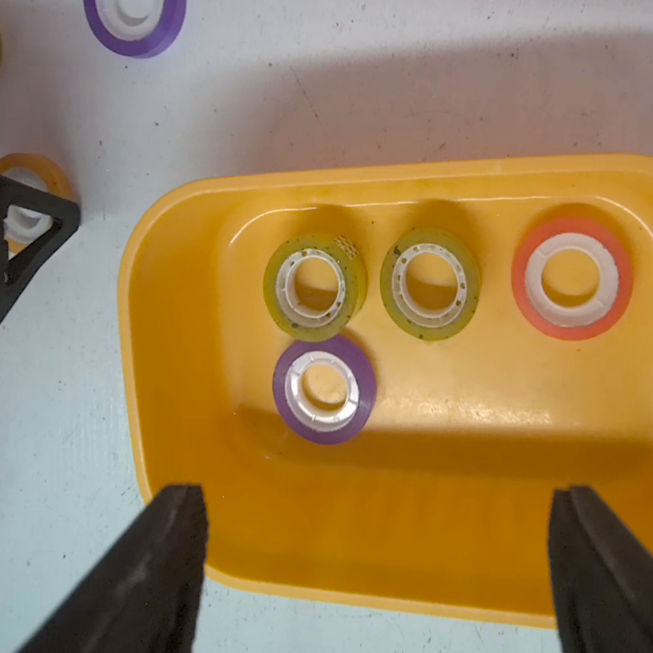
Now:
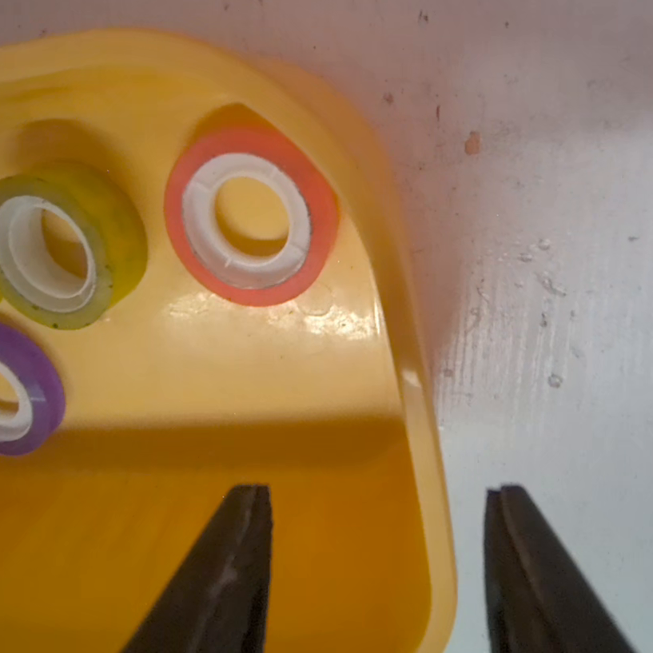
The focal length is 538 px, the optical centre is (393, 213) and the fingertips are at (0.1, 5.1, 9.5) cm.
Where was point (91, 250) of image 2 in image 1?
[464, 285]
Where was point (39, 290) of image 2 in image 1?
[412, 310]
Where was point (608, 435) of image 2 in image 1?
out of view
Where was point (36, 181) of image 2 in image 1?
[437, 236]
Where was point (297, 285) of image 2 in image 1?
[598, 328]
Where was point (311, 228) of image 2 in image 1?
[618, 289]
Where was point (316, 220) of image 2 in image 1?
[622, 283]
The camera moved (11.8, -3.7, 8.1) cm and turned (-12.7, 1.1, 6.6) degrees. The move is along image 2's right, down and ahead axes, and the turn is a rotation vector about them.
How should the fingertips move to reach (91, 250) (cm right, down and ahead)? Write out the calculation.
Same point in image 1: (464, 285)
Lens distortion: small
With the camera's turn undone = (464, 285) rotated by (12.7, -1.1, -6.6) degrees = (454, 157)
Disparity in x = 454 - 91 = 363 px
Pixels from centre = 454 - 393 = 61 px
Depth = (focal length * move right - pixels from centre * move ahead) / disparity = (538 * 11.8 - 61 * 8.1) / 363 = (6348.4 - 494.1) / 363 = 5854.3 / 363 = 16.1 cm
Right of the camera = (x - centre x) * depth / focal length = (91 - 393) * 16.1 / 538 = -9.0 cm
Down from the camera = (y - centre y) * depth / focal length = (250 - 213) * 16.1 / 538 = 1.1 cm
Offset = (right, down, depth) - fingertips = (-9.0, 1.1, 16.1) - (0.1, 5.1, 9.5) = (-9.1, -4.0, 6.6) cm
Between the fingers? no
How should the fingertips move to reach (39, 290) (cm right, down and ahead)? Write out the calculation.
Same point in image 1: (412, 310)
Lens distortion: small
With the camera's turn undone = (412, 310) rotated by (12.7, -1.1, -6.6) degrees = (405, 188)
Disparity in x = 405 - 39 = 366 px
Pixels from centre = 405 - 393 = 12 px
Depth = (focal length * move right - pixels from centre * move ahead) / disparity = (538 * 11.8 - 12 * 8.1) / 366 = (6348.4 - 97.2) / 366 = 6251.2 / 366 = 17.1 cm
Right of the camera ~ -11.3 cm
Down from the camera ~ 2.3 cm
Offset = (right, down, depth) - fingertips = (-11.3, 2.3, 17.1) - (0.1, 5.1, 9.5) = (-11.4, -2.8, 7.6) cm
Between the fingers? no
